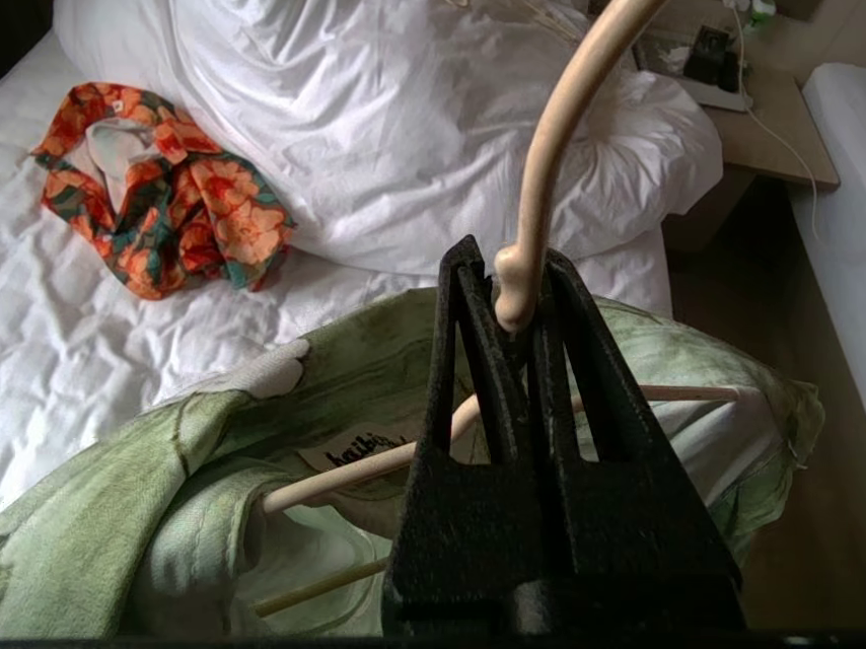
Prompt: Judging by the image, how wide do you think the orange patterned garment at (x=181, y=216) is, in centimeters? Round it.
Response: 23 cm

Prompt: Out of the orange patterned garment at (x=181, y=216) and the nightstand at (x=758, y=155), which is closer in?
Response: the orange patterned garment

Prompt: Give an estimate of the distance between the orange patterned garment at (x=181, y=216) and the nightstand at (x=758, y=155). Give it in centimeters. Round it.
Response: 125 cm

